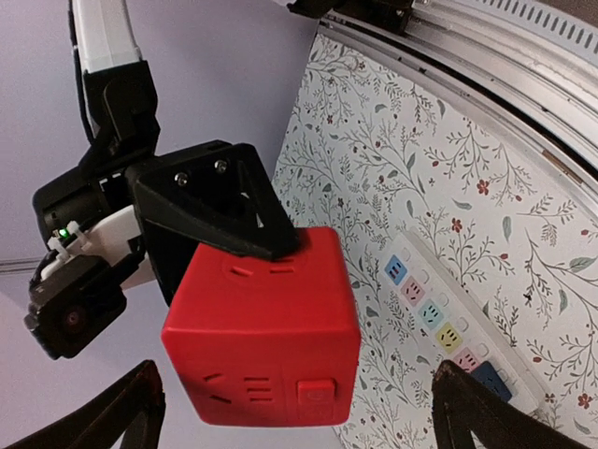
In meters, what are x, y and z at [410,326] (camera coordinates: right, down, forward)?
(0.177, 0.166, 0.454)

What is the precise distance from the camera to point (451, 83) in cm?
35.7

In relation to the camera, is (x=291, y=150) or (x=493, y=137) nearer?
(x=493, y=137)

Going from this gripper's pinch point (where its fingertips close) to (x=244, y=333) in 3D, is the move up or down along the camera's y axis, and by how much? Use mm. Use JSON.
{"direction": "up", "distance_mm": 22}

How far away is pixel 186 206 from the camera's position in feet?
0.426

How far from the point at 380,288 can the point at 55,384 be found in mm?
755

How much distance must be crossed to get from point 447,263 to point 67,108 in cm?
77.4

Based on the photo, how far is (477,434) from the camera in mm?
62

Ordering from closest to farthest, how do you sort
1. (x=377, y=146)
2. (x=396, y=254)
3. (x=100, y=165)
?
(x=100, y=165), (x=396, y=254), (x=377, y=146)

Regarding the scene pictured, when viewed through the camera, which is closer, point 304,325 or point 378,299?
point 304,325

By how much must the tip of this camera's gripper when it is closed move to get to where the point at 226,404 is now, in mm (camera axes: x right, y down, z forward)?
(-25, 12, 4)

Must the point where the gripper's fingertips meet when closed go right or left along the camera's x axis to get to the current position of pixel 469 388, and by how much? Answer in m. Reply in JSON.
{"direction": "right", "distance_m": 0.048}

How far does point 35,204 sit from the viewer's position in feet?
0.603

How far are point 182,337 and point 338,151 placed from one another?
53.6 cm

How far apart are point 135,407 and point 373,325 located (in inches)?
20.15

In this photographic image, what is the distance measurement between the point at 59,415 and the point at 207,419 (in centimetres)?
72.2

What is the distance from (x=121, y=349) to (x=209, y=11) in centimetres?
79.8

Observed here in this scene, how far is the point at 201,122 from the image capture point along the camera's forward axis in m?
0.702

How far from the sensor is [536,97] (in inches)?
10.19

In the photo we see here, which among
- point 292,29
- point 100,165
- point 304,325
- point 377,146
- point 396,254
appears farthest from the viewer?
point 292,29

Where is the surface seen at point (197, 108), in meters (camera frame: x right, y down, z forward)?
(-0.226, -0.254, 0.674)

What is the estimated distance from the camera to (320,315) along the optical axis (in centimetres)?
8.8

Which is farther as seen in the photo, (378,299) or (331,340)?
(378,299)

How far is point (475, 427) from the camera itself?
0.210 feet

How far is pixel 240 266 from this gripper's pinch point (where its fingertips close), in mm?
45

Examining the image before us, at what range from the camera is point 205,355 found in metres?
0.086

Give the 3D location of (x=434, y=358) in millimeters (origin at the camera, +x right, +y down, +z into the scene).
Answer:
(205, 206, 412)
